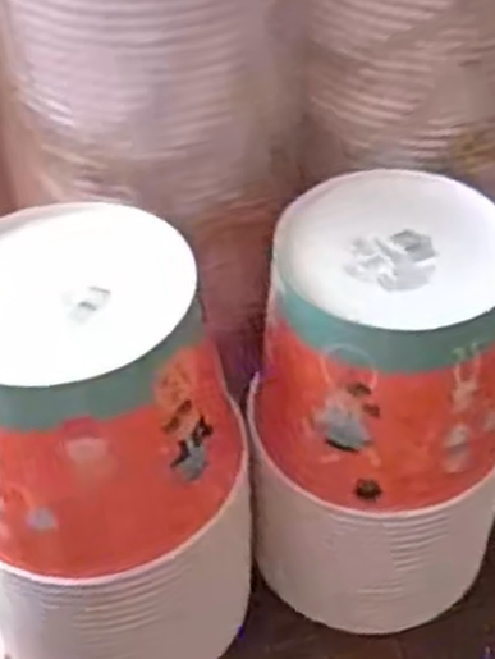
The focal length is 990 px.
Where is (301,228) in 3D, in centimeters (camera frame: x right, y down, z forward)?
(3.0, -5.6, 54.1)

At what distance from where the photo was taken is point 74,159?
0.55 m

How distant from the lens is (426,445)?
0.53 m

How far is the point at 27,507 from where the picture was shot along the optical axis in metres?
0.49

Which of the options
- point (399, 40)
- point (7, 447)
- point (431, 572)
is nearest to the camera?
point (7, 447)

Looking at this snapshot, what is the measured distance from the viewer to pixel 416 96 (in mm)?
543

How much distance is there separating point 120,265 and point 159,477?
0.11m

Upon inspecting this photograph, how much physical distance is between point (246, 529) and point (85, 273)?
0.22 m

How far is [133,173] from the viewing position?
53.1 cm

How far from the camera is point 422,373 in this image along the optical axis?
50.0 centimetres

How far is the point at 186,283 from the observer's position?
0.49m

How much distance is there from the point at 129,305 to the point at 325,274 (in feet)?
0.34

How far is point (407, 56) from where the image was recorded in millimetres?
528

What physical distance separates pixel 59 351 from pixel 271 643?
0.924 feet

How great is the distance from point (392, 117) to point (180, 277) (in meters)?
0.16

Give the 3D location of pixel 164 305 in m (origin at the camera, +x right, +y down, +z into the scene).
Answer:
(-0.040, -0.012, 0.483)

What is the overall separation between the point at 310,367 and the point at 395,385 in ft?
0.16

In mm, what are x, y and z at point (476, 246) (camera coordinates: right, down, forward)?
(124, -45, 525)

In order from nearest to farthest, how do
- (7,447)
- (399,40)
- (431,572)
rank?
(7,447) < (399,40) < (431,572)

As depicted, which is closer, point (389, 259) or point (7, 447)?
point (7, 447)

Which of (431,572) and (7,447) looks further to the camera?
(431,572)

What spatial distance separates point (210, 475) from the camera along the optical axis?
1.771ft
